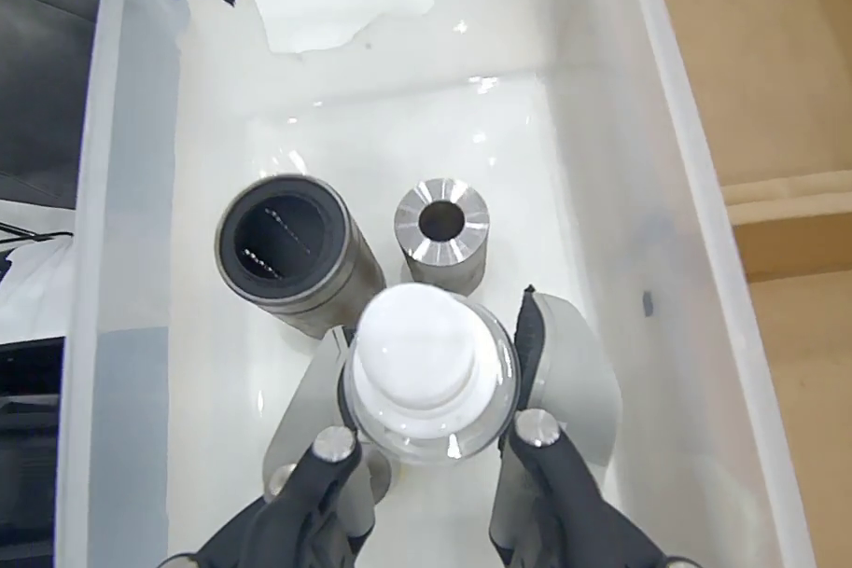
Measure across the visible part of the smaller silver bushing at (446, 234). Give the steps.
True size: about 3.7 cm
Endpoints: (394, 228), (486, 240)
Apparent size = sqrt((486 - 394)^2 + (240 - 228)^2) = 93 px
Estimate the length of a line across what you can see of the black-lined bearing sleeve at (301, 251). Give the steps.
True size: about 4.8 cm
Endpoints: (257, 306), (343, 201)
Apparent size = sqrt((343 - 257)^2 + (306 - 201)^2) = 136 px
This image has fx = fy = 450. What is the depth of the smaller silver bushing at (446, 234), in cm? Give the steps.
Distance = focal length * true size / apparent size = 450 * 3.7 / 93 = 17.9 cm
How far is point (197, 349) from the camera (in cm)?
19.9
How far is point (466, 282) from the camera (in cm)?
20.1
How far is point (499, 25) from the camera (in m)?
0.214
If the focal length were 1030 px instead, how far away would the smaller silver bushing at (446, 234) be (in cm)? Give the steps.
Distance = focal length * true size / apparent size = 1030 * 3.7 / 93 = 41.0 cm
